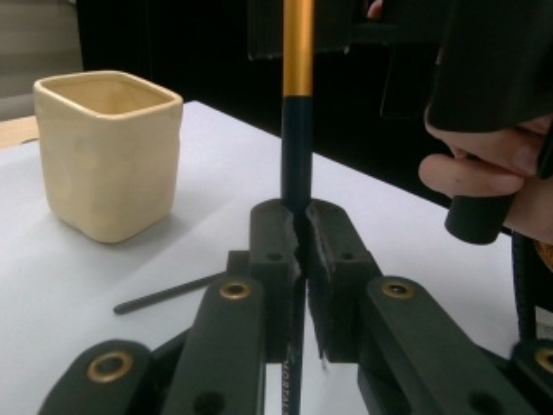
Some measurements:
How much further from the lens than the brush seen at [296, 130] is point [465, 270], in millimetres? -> 291 mm
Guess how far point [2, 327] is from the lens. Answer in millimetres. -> 212 mm
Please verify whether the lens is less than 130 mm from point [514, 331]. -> No
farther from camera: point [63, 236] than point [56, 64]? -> No
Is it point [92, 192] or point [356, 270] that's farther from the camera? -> Point [92, 192]
